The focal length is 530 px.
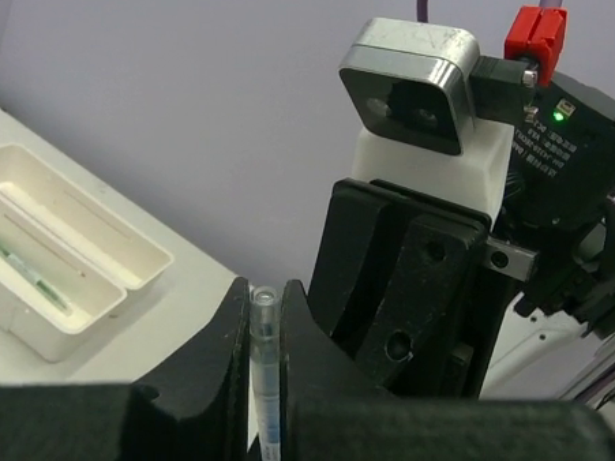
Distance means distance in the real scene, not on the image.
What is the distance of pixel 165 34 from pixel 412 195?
677 mm

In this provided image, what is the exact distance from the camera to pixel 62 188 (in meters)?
0.69

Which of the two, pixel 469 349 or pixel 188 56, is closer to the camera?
pixel 469 349

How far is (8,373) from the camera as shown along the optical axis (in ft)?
1.66

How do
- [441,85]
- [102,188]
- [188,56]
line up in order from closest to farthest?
[441,85] → [188,56] → [102,188]

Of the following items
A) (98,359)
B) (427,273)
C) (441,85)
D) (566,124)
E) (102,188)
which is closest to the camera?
(441,85)

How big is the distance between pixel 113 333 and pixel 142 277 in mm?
101

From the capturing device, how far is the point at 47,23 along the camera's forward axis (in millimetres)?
812

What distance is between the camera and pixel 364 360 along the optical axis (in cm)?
9.0

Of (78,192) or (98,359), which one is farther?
(78,192)

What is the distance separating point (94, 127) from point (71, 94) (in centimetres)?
6.3

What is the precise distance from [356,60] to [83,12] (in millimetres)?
763

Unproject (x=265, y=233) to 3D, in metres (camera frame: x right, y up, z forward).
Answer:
(-0.066, -0.005, 0.829)

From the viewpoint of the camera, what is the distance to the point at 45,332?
1.690 feet

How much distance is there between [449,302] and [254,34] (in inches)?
24.83

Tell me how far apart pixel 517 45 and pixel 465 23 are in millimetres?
527

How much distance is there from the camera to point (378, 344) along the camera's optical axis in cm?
17.9

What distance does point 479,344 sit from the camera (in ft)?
0.66

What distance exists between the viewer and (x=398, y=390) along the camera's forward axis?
0.249ft

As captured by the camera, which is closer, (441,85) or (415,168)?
(441,85)

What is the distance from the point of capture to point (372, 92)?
173mm

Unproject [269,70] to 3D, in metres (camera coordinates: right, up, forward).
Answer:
(-0.053, 0.223, 0.737)

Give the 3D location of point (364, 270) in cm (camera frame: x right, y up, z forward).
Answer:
(2.0, -1.4, 18.9)
